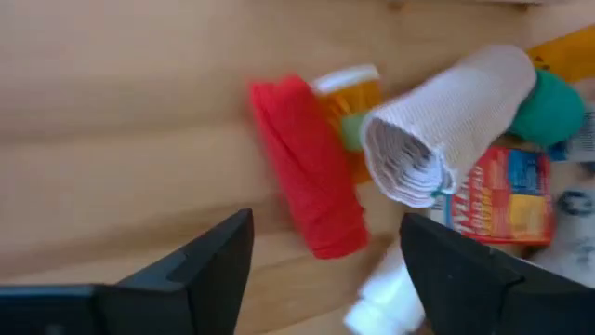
### How far am I from the red-orange box at (507, 194), measured at the fingertips?
20.4 centimeters.

### How far is the red roll at (307, 167) from the end of the gripper fingers?
6.6 centimeters.

